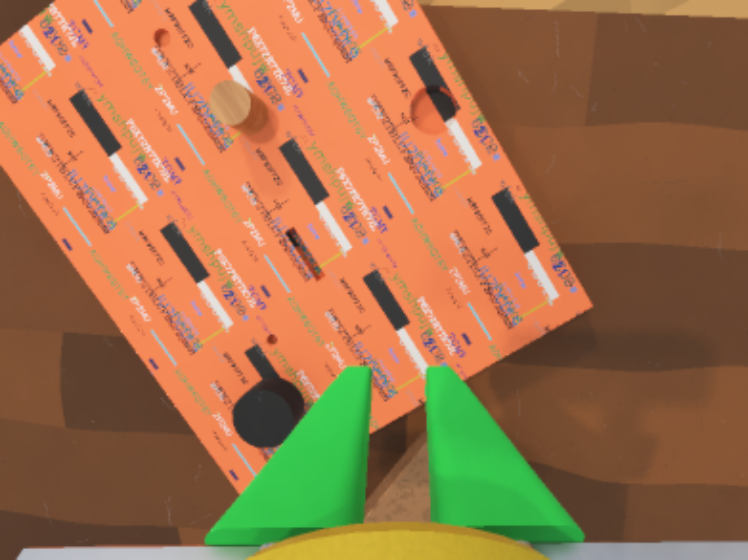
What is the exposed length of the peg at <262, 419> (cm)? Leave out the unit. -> 1.5
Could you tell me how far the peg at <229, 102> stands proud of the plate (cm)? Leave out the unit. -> 1.7
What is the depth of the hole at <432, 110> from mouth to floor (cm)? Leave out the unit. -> 0.6
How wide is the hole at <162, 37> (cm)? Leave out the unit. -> 0.7
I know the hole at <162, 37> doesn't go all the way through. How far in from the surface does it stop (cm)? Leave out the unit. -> 0.4
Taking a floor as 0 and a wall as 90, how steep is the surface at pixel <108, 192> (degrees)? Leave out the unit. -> 0
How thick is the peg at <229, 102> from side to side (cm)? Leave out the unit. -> 1.6
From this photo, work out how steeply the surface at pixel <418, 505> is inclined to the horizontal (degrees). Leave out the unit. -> 0
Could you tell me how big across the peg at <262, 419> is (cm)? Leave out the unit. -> 2.6
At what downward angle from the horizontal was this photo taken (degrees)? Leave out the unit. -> 79
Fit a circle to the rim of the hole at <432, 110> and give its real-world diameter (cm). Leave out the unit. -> 1.9
